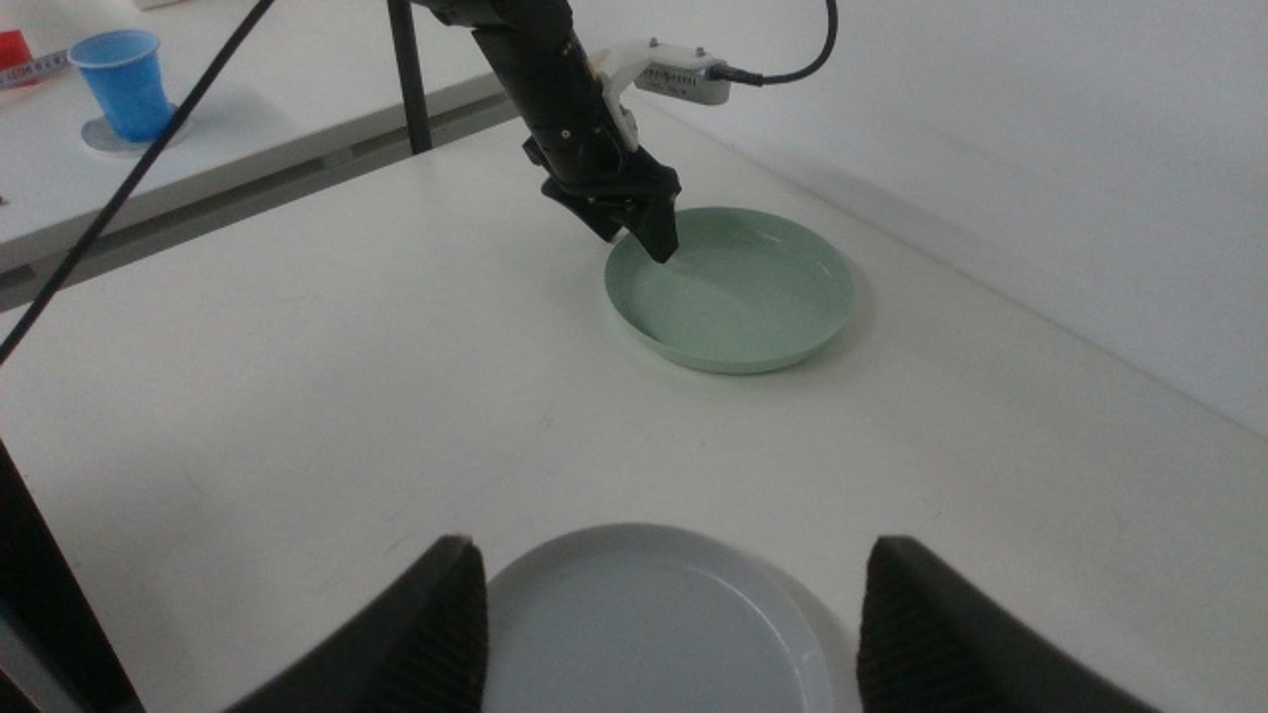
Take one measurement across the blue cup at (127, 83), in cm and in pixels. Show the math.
Physical size ~ 6.2 cm
Endpoints: (97, 102), (159, 64)
Size in pixels = sqrt((159 - 97)**2 + (102 - 64)**2) = 73 px
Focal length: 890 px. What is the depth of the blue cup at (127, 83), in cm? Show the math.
Distance = focal length * physical size / size in pixels = 890 * 6.2 / 73 = 75.6 cm
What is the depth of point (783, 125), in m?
0.779
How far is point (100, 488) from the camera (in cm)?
53.3
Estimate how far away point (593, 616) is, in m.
0.463
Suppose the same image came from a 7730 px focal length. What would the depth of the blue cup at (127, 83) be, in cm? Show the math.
Distance = focal length * physical size / size in pixels = 7730 * 6.2 / 73 = 656.5 cm
